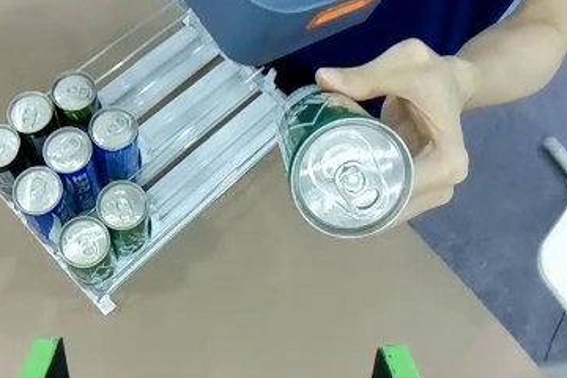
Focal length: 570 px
depth to the green can @ (x=122, y=208) (cm) = 55.8
object width the green can @ (x=122, y=208) (cm) = 4.4
